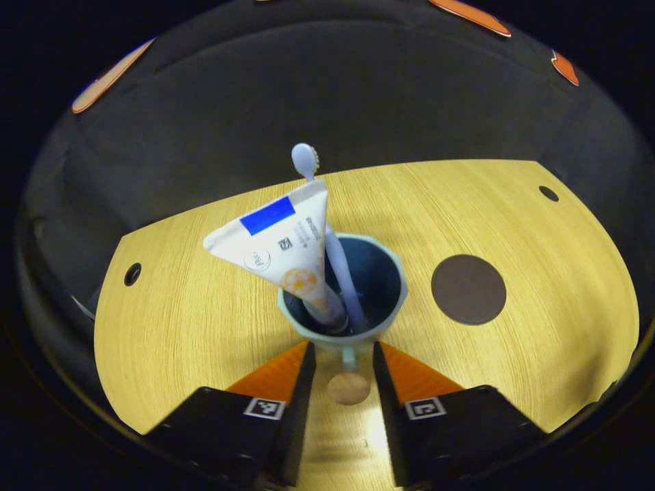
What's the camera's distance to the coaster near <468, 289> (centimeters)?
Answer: I'd estimate 21.6 cm.
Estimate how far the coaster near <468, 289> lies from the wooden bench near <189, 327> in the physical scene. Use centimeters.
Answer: Looks like 37.2 cm.
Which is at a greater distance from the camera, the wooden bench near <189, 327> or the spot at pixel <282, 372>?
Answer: That's the wooden bench near <189, 327>.
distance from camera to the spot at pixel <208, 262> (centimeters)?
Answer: I'd say 31.5 cm.
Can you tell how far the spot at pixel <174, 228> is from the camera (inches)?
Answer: About 15.1 in.
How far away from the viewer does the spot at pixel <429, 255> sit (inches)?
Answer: Approximately 10.3 in.
